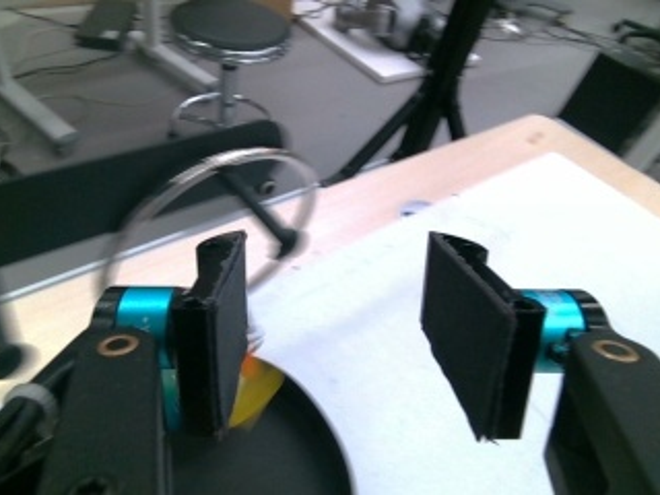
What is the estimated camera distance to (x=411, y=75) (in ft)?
7.221

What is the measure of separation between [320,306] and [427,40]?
2.230m

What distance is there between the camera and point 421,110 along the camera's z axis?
1424mm

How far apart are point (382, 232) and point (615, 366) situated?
34.0 centimetres

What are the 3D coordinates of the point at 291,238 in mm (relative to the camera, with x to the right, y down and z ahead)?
(-10, -2, 115)

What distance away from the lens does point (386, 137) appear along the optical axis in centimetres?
145.3

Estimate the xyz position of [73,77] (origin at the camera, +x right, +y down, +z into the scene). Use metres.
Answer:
(-0.977, -0.648, 1.618)

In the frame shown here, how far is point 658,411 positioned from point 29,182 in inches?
4.89

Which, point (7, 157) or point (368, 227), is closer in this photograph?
point (368, 227)

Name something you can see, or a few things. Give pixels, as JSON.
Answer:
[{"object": "metal ring", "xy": [211, 221]}]

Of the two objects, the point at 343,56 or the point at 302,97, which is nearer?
the point at 302,97

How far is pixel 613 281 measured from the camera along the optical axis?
429 millimetres

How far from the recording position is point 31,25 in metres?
1.817

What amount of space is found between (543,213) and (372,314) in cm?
24.8

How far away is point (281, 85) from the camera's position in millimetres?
1918

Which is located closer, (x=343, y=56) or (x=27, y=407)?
(x=27, y=407)

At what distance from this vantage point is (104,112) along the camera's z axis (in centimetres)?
150.9

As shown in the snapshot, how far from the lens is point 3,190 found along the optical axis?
97 mm
